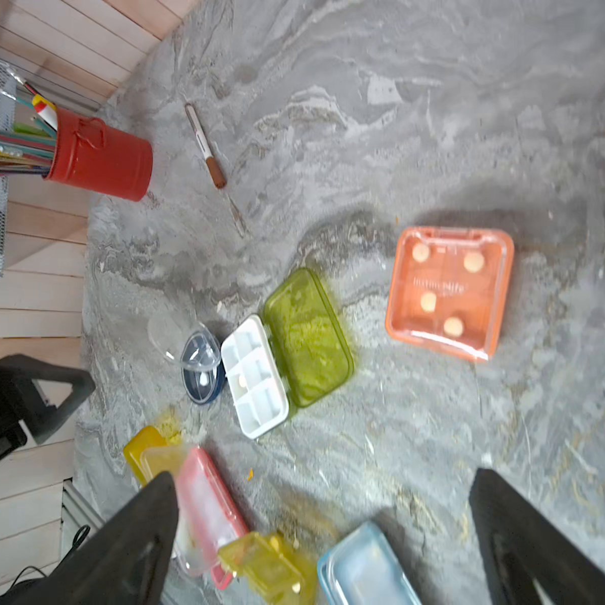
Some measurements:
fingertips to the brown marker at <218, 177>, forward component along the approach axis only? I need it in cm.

Roughly 33.2 centimeters ahead of the tips.

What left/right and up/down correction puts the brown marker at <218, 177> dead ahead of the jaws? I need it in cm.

The offset is 12.6 centimeters to the left and 3.1 centimeters up.

